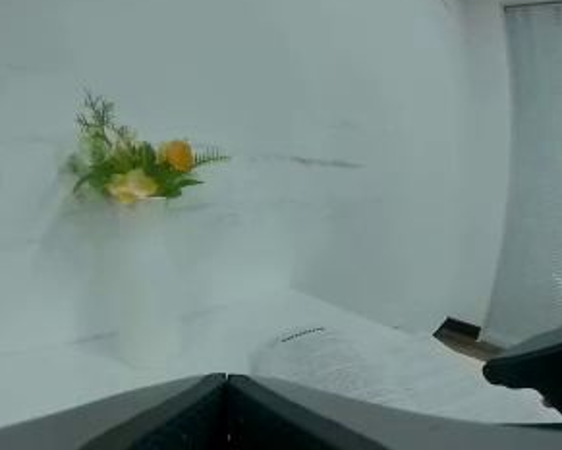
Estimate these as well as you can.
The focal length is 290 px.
Of the book at x=364, y=362 and point x=344, y=53, the one nearer the lens is the book at x=364, y=362.
Point x=209, y=391 and the book at x=364, y=362 are thirty centimetres apart.
The actual distance between point x=78, y=31 and point x=60, y=37 is close to three centimetres.
The camera sees point x=194, y=16 at a depth of forty-five centimetres.
Point x=78, y=31 is at a depth of thirty-two centimetres.
Measured from the camera, the farther of point x=209, y=391 and point x=194, y=143 is point x=194, y=143.
From the lens, point x=60, y=37 is about thirty-one centimetres away.
